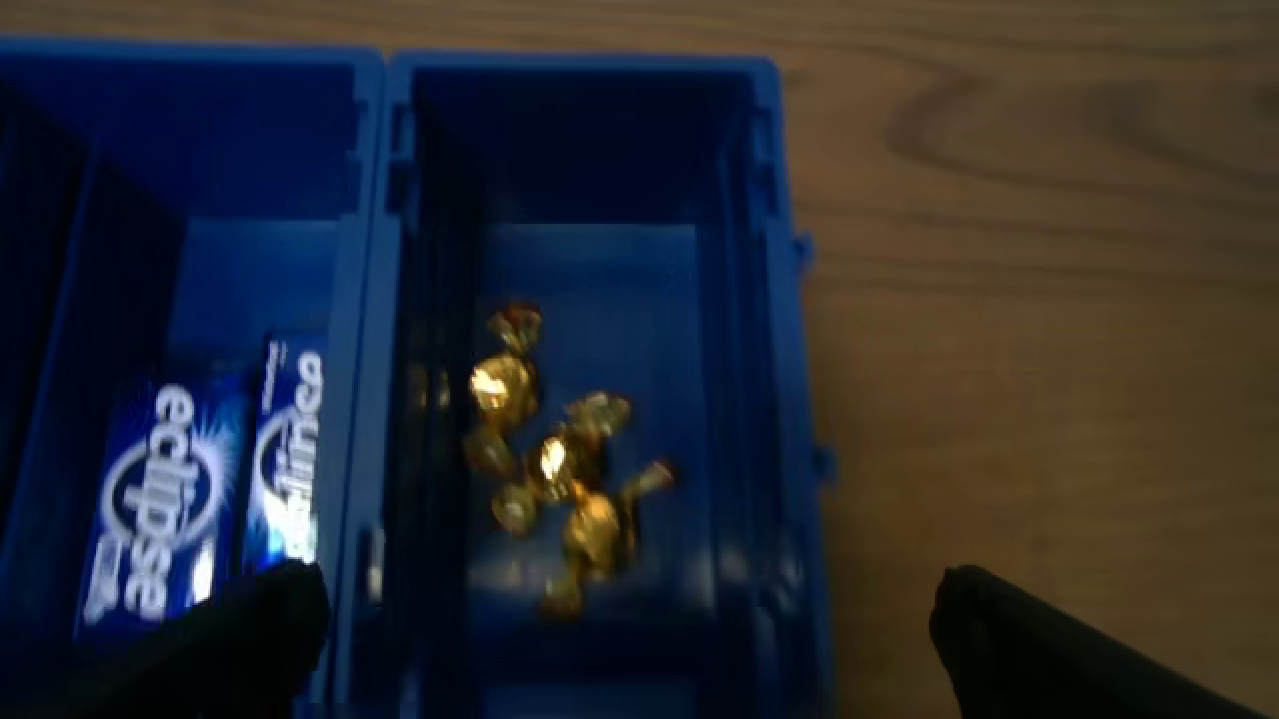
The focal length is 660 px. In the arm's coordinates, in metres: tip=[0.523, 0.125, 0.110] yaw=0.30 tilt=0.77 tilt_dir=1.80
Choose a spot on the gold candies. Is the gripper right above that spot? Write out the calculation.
Gold candies: pixel (550, 480)
Going straight down, the gripper lands at: (613, 557)
Offset right in the image ≈ -0.021 m
Offset up in the image ≈ 0.022 m
Image right, in the arm's axes = (cos(yaw), sin(yaw)) = (cos(0.30), sin(0.30)) = (0.955, 0.296)
Image up, in the arm's axes = (-sin(yaw), cos(yaw)) = (-0.296, 0.955)
Move = offset right · image right + offset up · image up = -0.021 · (0.955, 0.296) + 0.022 · (-0.296, 0.955) = (-0.027, 0.015) m
Goal = tip + move = (0.523, 0.125) + (-0.027, 0.015) = (0.496, 0.140) m
Distance to move = √((-0.027)² + 0.015²) = 0.031 m
Lined up (within 0.02 m)? 0.031 ≥ 0.02, so no
